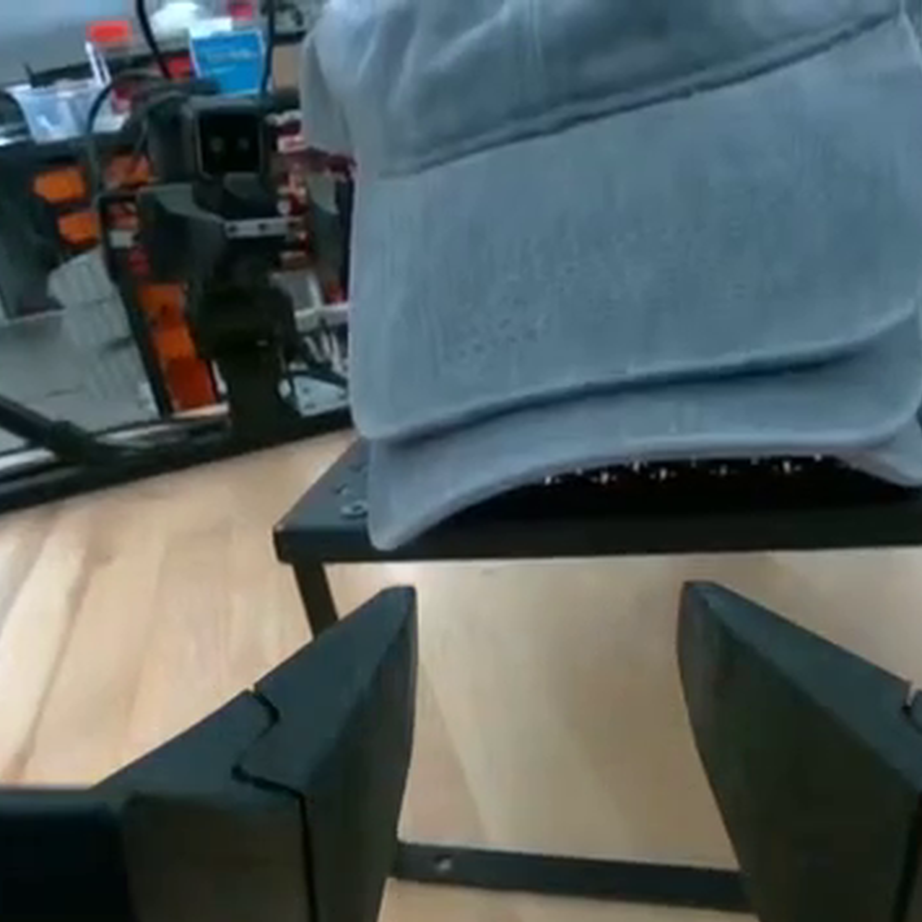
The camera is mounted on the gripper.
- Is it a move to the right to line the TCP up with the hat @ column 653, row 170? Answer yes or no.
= Yes
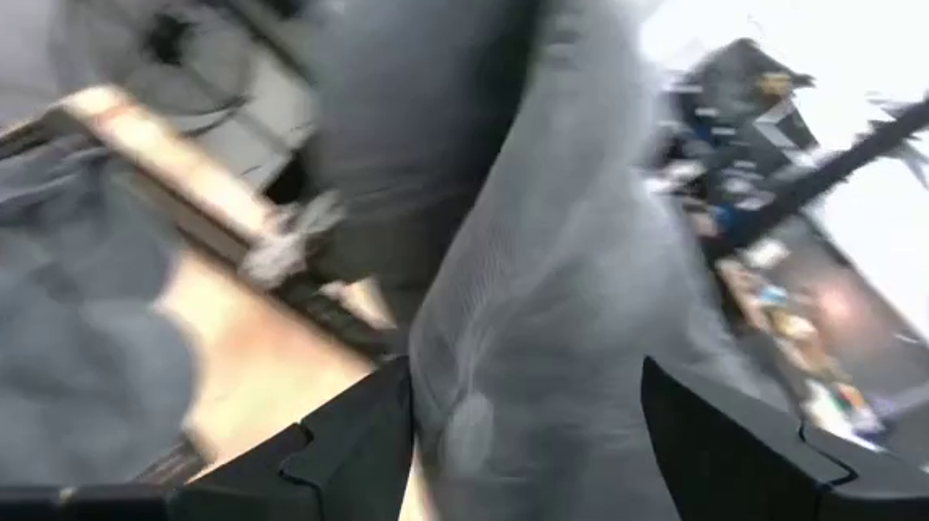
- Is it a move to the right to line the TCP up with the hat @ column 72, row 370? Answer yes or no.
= No
